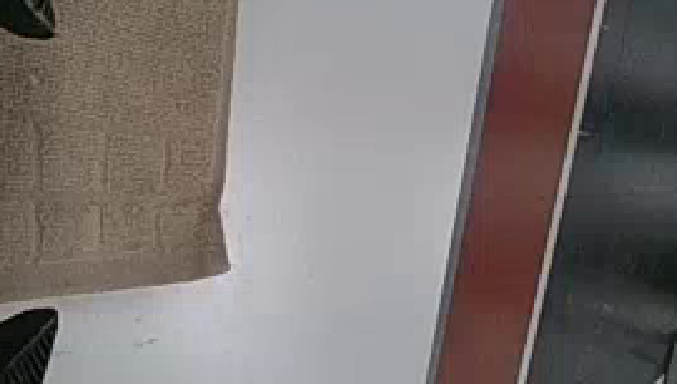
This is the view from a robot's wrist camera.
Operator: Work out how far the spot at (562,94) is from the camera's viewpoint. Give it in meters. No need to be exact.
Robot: 2.64
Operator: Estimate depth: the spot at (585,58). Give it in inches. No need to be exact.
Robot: 108
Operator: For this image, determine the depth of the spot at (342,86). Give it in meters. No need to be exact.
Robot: 0.33
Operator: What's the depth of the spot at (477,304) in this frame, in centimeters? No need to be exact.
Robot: 249
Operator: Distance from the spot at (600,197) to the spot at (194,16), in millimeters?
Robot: 3434
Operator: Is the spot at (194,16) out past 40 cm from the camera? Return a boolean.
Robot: False
